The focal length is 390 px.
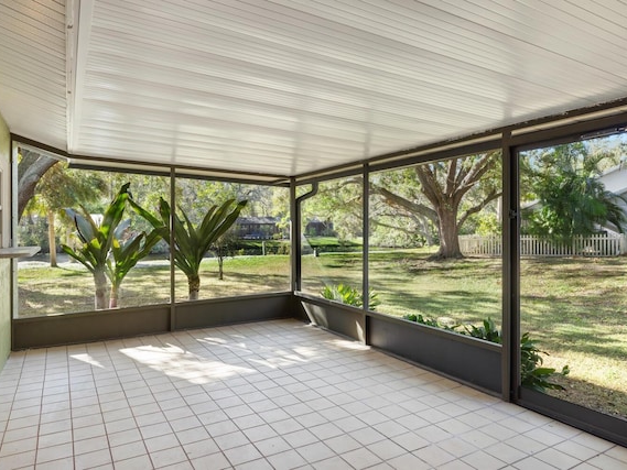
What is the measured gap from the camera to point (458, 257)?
6.14 meters

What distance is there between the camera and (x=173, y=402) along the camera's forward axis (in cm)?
353

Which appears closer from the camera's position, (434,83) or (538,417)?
(434,83)

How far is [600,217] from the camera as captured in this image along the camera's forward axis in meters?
3.16

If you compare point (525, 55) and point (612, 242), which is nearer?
point (525, 55)

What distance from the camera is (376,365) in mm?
4580

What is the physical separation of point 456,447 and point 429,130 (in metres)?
2.77

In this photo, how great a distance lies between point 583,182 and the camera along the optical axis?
330 cm

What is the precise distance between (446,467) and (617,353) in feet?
5.43

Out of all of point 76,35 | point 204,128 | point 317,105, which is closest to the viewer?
point 76,35

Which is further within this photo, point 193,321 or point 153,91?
point 193,321

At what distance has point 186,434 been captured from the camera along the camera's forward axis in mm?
2979

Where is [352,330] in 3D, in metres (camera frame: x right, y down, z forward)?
(0.55, 1.39, 5.71)

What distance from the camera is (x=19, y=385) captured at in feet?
12.5

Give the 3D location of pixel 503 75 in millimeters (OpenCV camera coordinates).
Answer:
(1207, -1020, 2548)

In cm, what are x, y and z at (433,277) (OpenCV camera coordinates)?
(201, 72, 667)

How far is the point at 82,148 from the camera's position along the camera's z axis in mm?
4814

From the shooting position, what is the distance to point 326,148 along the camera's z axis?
4803 millimetres

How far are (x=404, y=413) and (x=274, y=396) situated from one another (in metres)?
1.18

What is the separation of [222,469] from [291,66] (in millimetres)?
2607

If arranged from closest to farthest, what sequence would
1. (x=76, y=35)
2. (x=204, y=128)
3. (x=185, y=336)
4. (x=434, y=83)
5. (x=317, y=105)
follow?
(x=76, y=35), (x=434, y=83), (x=317, y=105), (x=204, y=128), (x=185, y=336)

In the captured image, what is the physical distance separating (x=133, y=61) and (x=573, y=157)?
3406mm

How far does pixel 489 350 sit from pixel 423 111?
2357mm
